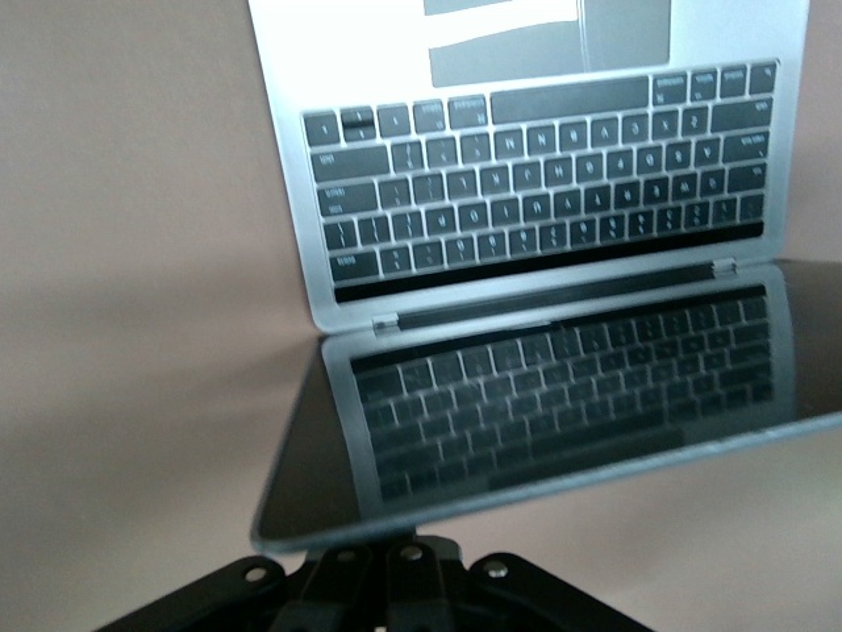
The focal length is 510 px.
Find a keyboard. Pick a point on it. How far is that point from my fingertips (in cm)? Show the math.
Where the fingertips would meet: at (393, 514), depth: about 16.4 cm
Keyboard: at (440, 191), depth: about 28.2 cm
Forward = object depth - fingertip depth = 28.2 - 16.4 = 11.8 cm
Right of the fingertips: about 1.9 cm
Down from the fingertips: about -13.4 cm
Straight-line distance = sqrt(forward^2 + right^2 + down^2) = sqrt(11.8^2 + 1.9^2 + (-13.4)^2) = 18.0 cm
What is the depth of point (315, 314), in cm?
29.3
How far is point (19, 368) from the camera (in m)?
0.28
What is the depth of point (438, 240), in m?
0.29
